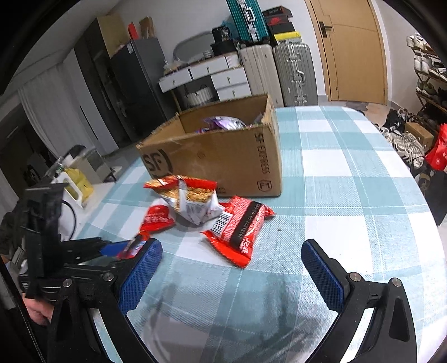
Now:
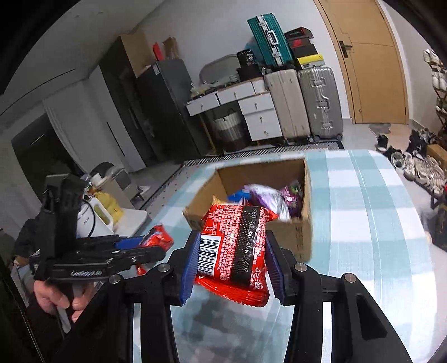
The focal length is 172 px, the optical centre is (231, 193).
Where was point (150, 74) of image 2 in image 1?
[124, 54]
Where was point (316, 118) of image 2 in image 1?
[290, 92]
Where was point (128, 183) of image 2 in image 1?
[100, 163]
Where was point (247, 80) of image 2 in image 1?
[221, 55]
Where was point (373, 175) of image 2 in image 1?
[347, 124]
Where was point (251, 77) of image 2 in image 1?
[225, 52]
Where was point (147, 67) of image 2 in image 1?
[121, 47]
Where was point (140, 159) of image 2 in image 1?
[113, 140]
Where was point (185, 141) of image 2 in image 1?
[157, 118]
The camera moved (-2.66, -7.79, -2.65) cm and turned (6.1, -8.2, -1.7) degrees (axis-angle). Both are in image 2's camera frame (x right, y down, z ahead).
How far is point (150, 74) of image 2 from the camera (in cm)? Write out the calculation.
In image 1: (124, 54)
Lens distortion: too large to triangulate
Depth by eye ~ 156.6 cm
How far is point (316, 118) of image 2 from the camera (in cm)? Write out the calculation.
In image 1: (290, 92)
Lens distortion: too large to triangulate
Depth by eye ~ 136.6 cm
